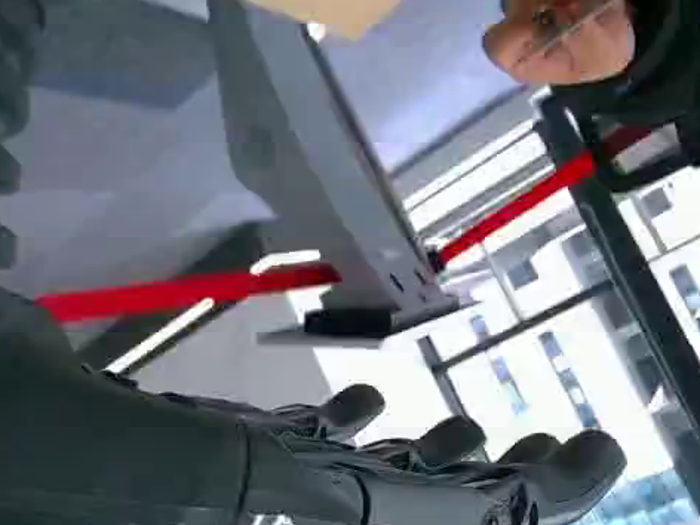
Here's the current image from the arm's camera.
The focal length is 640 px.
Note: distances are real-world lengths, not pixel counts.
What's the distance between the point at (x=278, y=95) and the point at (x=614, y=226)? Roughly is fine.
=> about 2.4 m
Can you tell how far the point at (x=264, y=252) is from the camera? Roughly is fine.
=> about 3.6 m
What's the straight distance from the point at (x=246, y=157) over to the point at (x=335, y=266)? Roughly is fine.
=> about 0.3 m
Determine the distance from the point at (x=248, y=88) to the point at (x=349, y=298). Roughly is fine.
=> about 0.5 m
